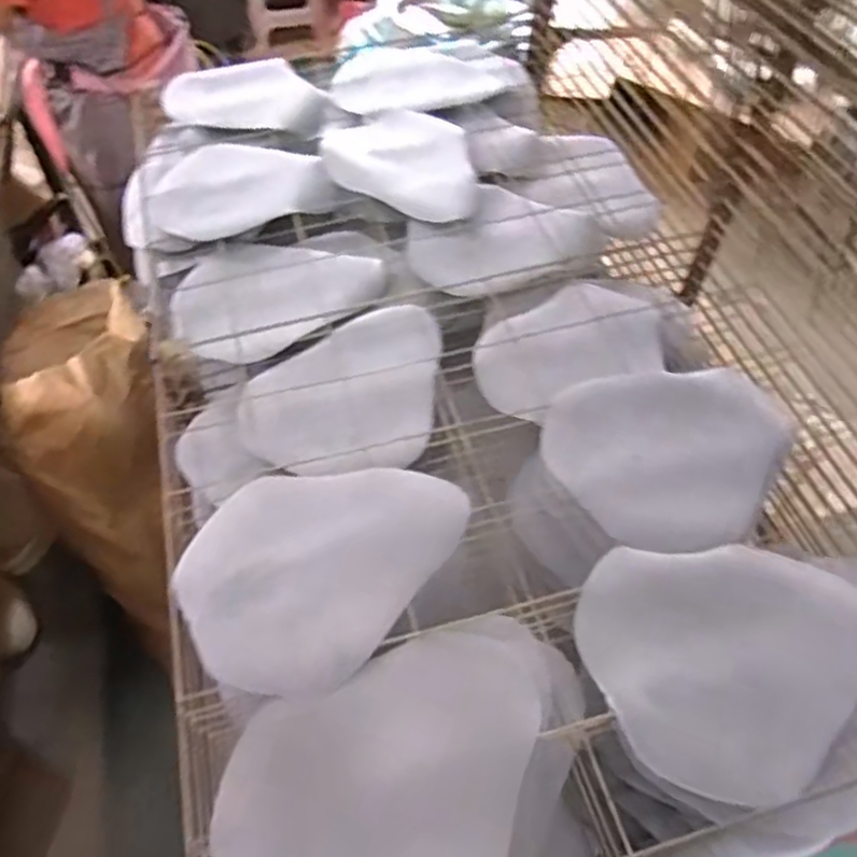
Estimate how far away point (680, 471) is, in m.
0.67
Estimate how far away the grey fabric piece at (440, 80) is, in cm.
115.8
